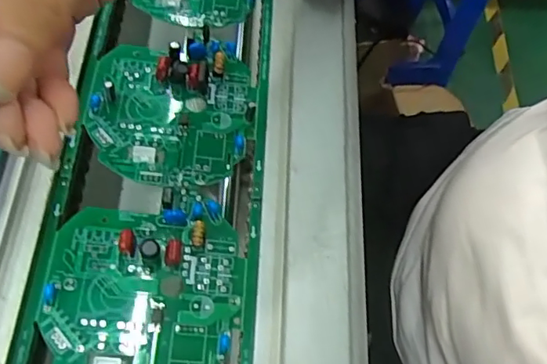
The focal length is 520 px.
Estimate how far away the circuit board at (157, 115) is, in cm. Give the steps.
Edges: (82, 113), (252, 113)
Physical span ≈ 8.5 cm
Span in pixels = 252 − 82 = 170 px
Distance from the camera = focal length × physical span ÷ span in pixels = 520 × 8.5 ÷ 170 = 26.0 cm
